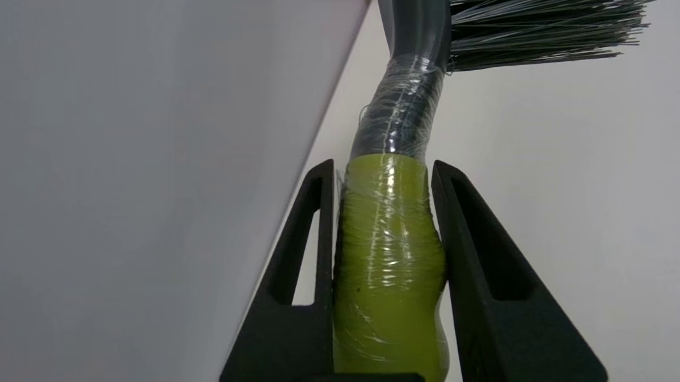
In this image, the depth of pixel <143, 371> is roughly 28.0 centimetres.
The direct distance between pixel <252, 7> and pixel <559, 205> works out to 26.3 centimetres.
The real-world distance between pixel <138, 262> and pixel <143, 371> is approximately 8.0 centimetres.
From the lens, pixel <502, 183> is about 31.4 centimetres away.
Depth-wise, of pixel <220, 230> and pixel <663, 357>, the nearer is pixel <663, 357>.
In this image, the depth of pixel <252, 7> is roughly 30.1 centimetres.
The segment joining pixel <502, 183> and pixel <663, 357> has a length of 14.7 centimetres.
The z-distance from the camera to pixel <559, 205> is 28.8 centimetres.
